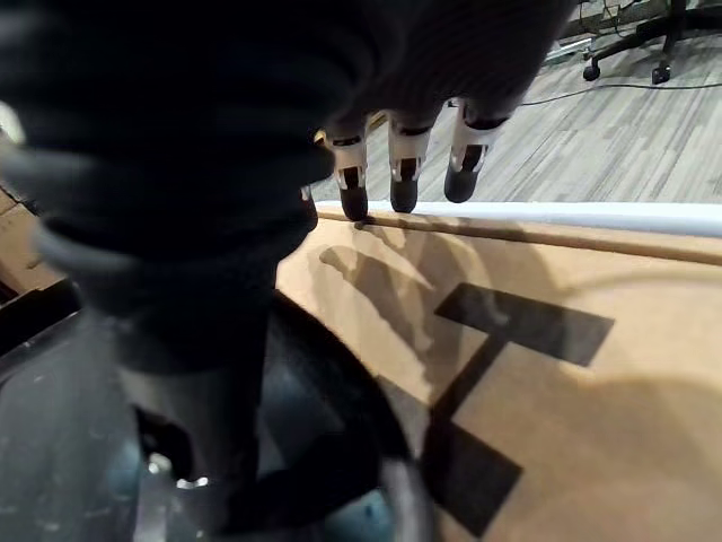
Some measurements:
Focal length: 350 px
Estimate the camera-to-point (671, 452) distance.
8.3cm
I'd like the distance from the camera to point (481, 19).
6.8cm
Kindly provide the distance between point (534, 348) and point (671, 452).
4.0cm
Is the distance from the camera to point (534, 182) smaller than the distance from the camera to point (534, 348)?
no
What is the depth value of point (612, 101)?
145.4cm
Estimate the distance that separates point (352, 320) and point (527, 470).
8.4cm
